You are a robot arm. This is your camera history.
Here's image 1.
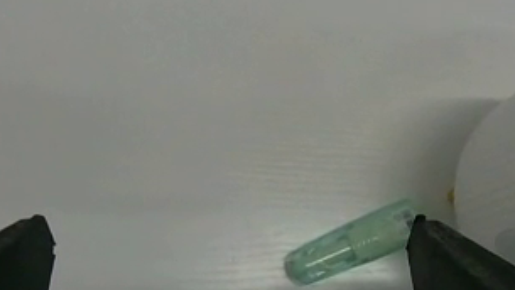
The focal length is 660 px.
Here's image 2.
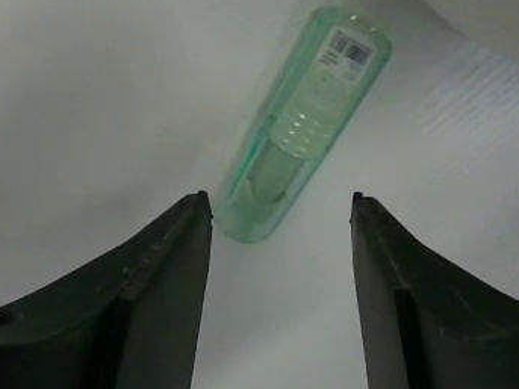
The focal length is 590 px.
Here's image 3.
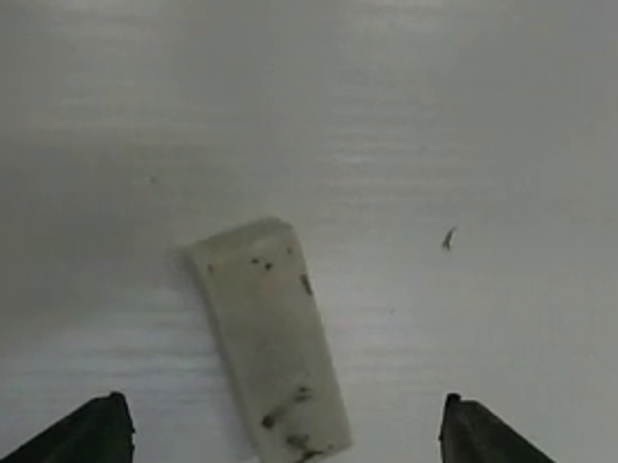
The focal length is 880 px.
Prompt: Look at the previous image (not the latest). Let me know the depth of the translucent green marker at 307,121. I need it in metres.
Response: Approximately 0.192 metres.

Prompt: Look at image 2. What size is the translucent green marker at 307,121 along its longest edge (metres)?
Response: Best guess, 0.085 metres.

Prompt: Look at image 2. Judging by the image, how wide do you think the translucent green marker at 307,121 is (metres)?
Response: The translucent green marker at 307,121: about 0.026 metres.

